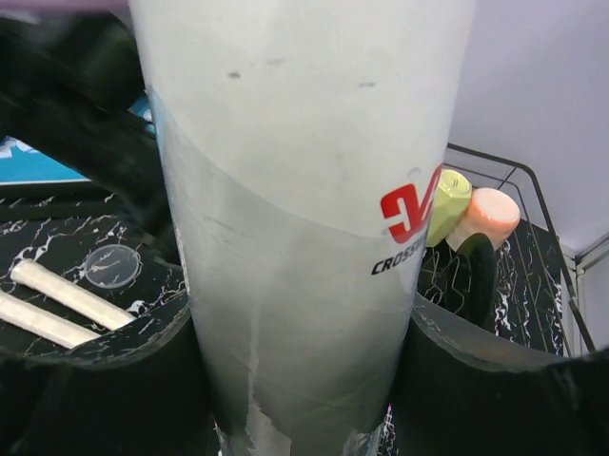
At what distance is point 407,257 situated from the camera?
0.256ft

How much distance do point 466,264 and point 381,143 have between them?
46.9 centimetres

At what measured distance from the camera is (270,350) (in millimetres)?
81

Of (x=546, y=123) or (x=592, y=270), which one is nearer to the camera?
(x=546, y=123)

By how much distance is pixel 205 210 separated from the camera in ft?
0.226

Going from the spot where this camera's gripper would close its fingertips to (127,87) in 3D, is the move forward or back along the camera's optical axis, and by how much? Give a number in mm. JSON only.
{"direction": "forward", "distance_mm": 94}

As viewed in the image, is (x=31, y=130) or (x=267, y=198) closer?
(x=267, y=198)

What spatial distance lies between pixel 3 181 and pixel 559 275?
90.7 cm

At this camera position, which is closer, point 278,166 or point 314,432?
point 278,166

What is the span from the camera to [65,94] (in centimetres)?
23.7

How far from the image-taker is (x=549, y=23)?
51.2 centimetres

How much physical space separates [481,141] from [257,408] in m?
0.688

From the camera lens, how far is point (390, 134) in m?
0.060

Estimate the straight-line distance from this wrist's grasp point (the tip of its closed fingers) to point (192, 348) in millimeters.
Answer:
58

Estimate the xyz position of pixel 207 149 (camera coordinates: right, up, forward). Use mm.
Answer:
(-17, 14, 62)

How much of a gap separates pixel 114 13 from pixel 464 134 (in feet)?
1.979

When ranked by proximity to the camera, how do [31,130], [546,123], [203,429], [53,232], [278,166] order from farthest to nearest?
1. [546,123]
2. [53,232]
3. [31,130]
4. [203,429]
5. [278,166]

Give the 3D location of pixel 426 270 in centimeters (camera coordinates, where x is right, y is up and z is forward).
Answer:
(19.0, -6.1, 59.7)

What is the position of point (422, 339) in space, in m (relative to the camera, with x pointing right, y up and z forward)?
(0.028, -0.027, 0.093)

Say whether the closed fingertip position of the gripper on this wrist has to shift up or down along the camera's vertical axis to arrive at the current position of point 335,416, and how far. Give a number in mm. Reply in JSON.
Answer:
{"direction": "down", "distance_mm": 28}

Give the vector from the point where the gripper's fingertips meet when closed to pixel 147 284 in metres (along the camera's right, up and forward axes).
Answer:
(-0.210, -0.050, 0.341)

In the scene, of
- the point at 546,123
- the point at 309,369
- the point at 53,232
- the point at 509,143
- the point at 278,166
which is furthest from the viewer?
the point at 509,143

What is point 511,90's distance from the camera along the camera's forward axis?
23.20 inches

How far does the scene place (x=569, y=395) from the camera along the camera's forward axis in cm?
4.6

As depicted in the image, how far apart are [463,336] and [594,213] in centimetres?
76.3

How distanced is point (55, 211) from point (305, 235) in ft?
1.928

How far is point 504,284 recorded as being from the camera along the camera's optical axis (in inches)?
24.30
